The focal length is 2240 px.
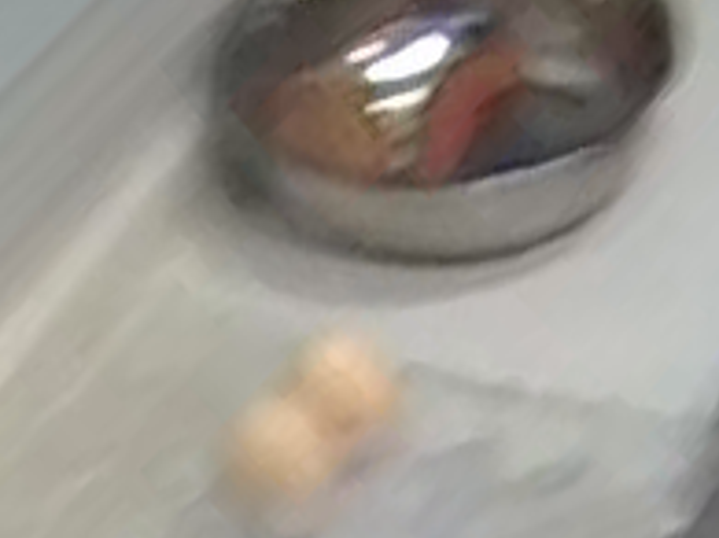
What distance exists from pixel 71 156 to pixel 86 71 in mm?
54

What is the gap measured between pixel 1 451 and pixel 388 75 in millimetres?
341

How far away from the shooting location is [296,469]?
901 mm

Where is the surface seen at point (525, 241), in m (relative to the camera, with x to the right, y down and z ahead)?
(0.081, -0.013, 1.089)

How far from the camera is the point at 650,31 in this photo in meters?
1.125

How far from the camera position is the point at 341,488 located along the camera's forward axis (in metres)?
0.896

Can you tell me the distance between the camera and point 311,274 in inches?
42.16

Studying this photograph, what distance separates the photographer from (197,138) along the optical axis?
1077 millimetres

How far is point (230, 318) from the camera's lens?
39.81 inches

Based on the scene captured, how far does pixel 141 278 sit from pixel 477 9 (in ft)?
0.843

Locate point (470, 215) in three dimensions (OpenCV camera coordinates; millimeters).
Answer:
(52, -25, 1059)

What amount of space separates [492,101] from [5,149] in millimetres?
275

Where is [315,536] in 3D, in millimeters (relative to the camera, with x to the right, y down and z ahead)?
(-17, 104, 888)

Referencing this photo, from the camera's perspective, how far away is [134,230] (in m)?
1.025

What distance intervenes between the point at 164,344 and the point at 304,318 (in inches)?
2.88

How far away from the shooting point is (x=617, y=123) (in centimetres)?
114.8

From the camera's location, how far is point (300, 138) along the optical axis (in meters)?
1.137
